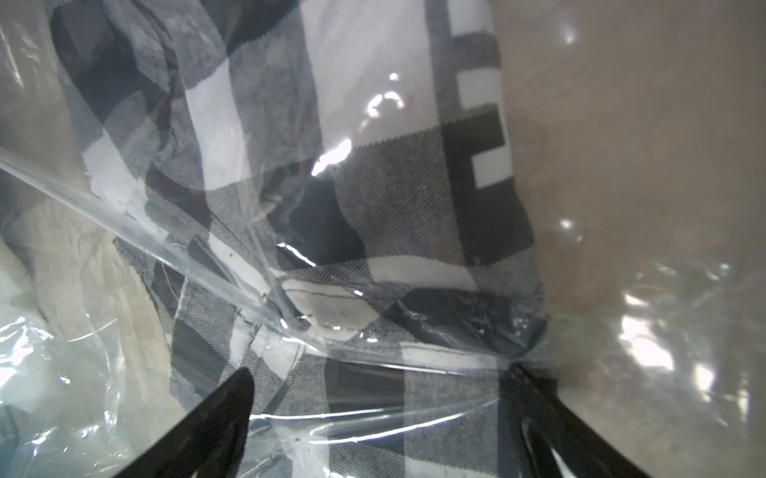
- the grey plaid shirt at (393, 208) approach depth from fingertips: 1.8 cm
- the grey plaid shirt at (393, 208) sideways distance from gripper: 0.4 cm to the right
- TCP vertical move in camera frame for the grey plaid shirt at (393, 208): up
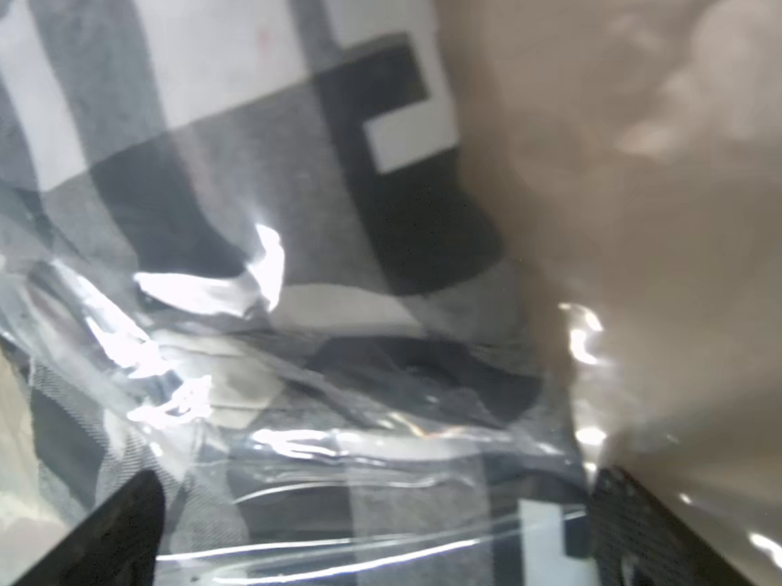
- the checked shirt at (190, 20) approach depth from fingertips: 1.0 cm
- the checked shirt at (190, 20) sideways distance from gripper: 2.8 cm to the left
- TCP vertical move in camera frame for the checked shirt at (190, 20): up
